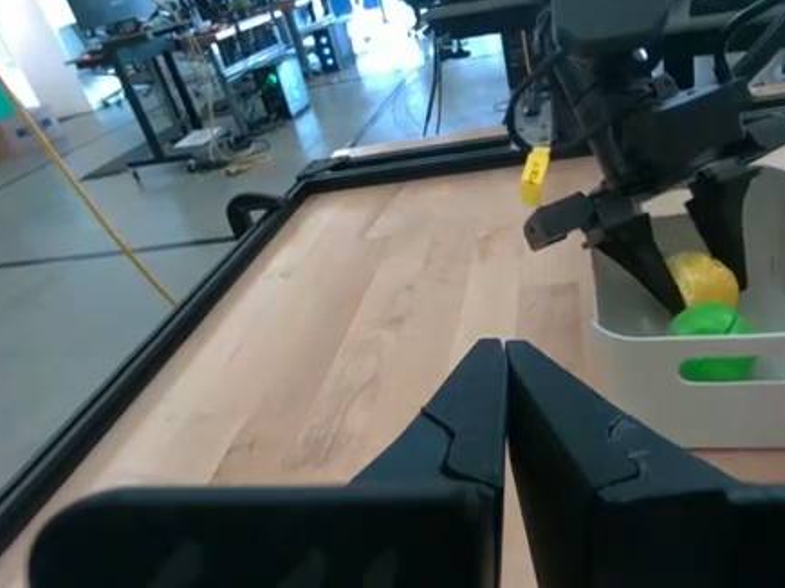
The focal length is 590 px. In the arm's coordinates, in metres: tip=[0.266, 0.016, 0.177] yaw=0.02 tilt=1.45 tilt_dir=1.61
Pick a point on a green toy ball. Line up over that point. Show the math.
Green toy ball: at (708, 318)
Where the gripper would land: below the image
Gap right in the image ≈ 0.111 m
Gap up in the image ≈ 0.193 m
Image right, in the arm's axes = (cos(yaw), sin(yaw)) = (cos(0.02), sin(0.02)) = (1.000, 0.020)
Image up, in the arm's axes = (-sin(yaw), cos(yaw)) = (-0.020, 1.000)
Move = gap right × image right + gap up × image up = 0.111 × (1.000, 0.020) + 0.193 × (-0.020, 1.000) = (0.107, 0.195) m
Goal = tip + move = (0.266, 0.016) + (0.107, 0.195) = (0.373, 0.211) m
Distance to move = √(0.107² + 0.195²) = 0.222 m
Lined up before the move (within 0.02 m)? 0.222 ≥ 0.02, so no
